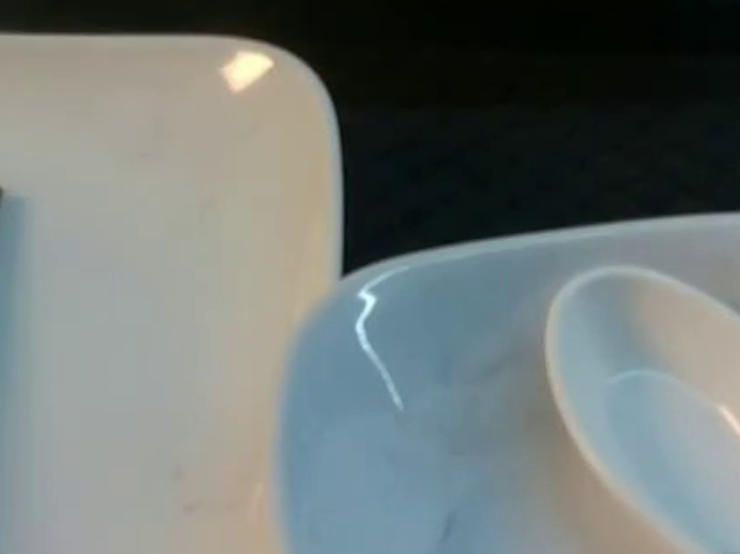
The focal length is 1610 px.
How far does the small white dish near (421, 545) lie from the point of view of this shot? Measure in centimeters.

28.4 cm

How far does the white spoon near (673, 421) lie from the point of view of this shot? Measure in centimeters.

28.5 cm

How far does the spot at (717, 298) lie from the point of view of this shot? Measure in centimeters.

30.0 cm

